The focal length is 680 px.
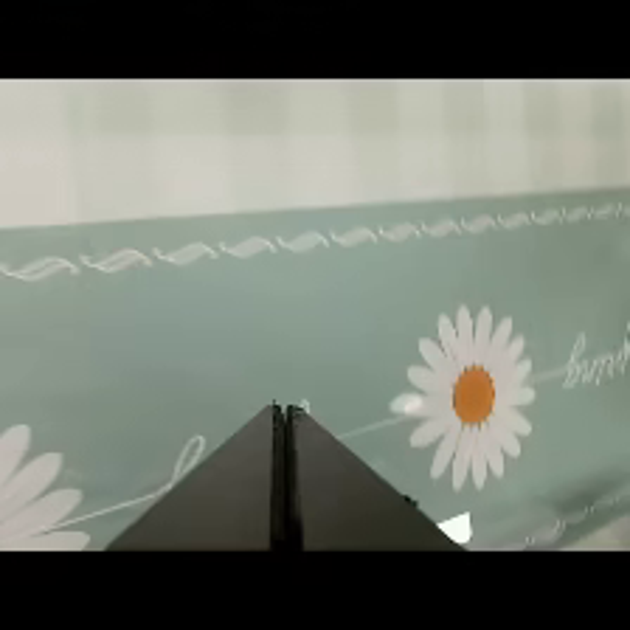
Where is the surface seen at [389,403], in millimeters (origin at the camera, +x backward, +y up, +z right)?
(-398, -46, 56)

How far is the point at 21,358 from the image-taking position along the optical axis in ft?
0.946

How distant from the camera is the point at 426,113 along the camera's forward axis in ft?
1.362

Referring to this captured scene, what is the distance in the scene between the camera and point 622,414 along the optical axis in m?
0.527

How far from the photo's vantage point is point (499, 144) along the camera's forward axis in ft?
1.480

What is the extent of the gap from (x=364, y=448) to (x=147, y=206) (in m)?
0.180

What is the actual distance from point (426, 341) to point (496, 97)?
17.5 cm

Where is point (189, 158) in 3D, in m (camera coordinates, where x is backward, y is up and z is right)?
(-0.331, 0.082, -0.051)

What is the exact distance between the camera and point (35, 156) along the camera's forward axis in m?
0.292

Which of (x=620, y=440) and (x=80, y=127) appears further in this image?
(x=620, y=440)

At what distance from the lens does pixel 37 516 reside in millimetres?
290

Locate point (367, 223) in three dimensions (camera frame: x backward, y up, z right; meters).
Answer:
(-0.391, 0.059, 0.042)

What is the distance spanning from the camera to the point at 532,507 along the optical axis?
467 mm

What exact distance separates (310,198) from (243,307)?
0.242 ft

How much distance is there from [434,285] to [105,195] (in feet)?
0.683

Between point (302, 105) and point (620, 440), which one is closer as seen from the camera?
point (302, 105)

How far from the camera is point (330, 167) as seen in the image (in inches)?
14.82

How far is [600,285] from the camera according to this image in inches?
20.18

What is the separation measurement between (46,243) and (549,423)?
14.11 inches

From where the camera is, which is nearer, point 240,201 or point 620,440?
point 240,201

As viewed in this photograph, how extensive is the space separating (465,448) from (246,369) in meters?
0.168
